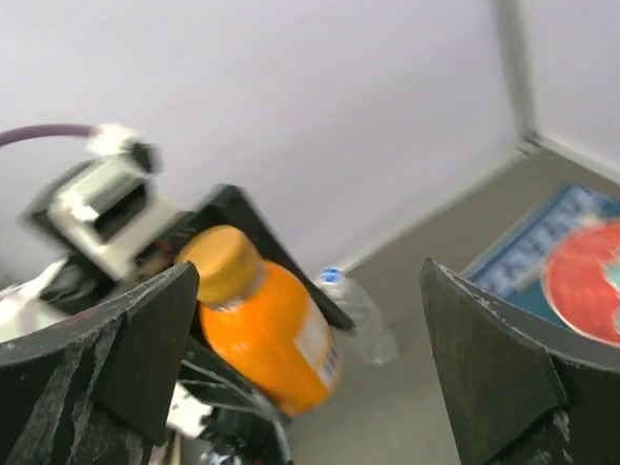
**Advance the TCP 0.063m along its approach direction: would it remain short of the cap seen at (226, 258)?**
nope

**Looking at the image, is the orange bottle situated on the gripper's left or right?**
left

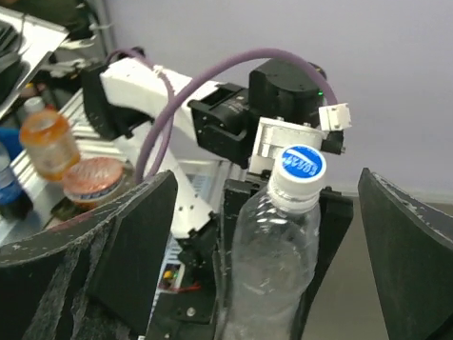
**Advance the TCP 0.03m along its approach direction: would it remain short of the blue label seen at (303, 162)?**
yep

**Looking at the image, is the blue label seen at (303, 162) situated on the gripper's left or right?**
right

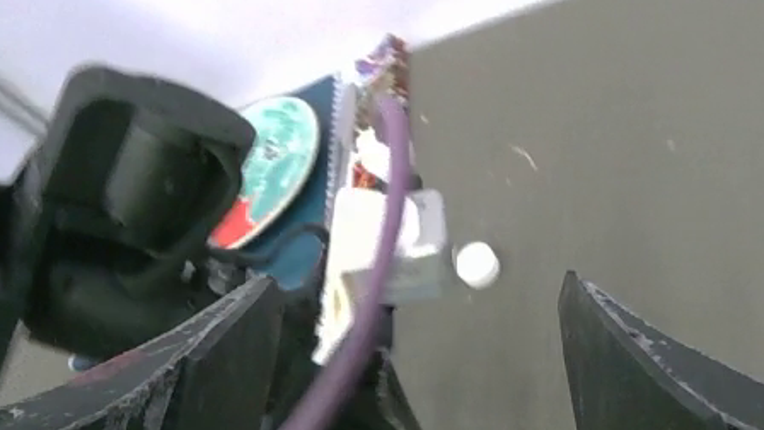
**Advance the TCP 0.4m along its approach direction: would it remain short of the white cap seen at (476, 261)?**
nope

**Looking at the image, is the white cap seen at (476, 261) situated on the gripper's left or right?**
right

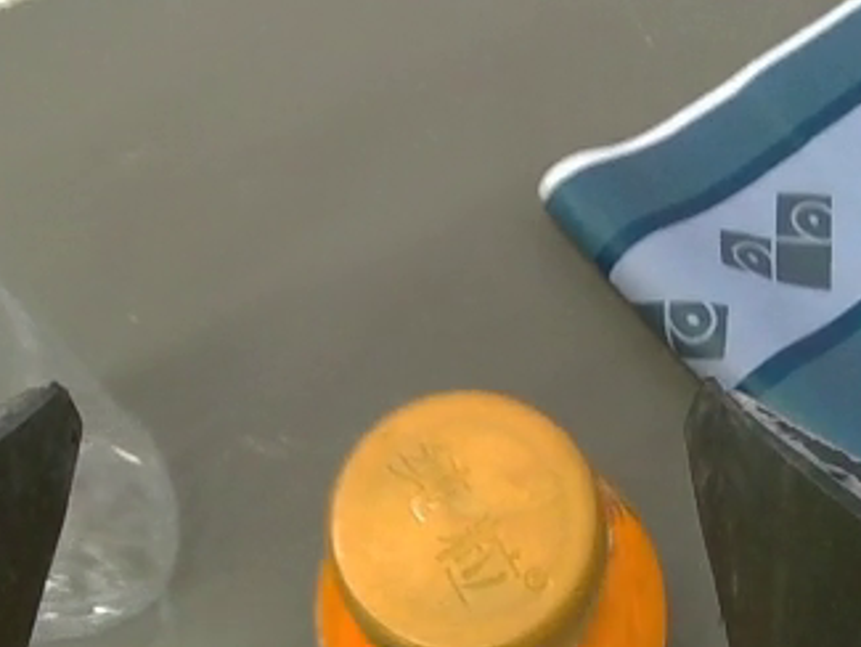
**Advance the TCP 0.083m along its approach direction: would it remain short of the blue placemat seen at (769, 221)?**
yep

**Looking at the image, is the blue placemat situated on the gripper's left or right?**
right

